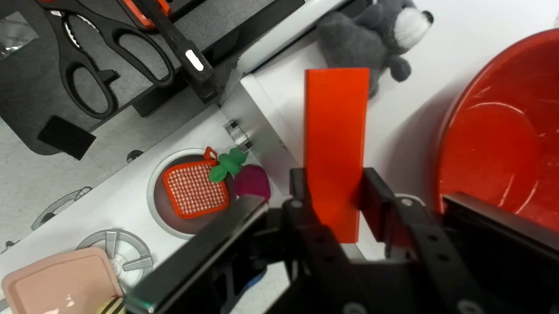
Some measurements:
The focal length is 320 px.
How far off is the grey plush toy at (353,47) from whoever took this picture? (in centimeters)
That's 16.5 cm.
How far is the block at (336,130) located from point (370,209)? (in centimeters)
Just about 4.1 cm.
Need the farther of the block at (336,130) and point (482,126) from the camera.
Point (482,126) is deeper.
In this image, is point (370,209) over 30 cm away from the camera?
No.
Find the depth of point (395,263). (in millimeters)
Its depth is about 98 mm.
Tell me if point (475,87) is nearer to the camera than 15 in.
Yes.
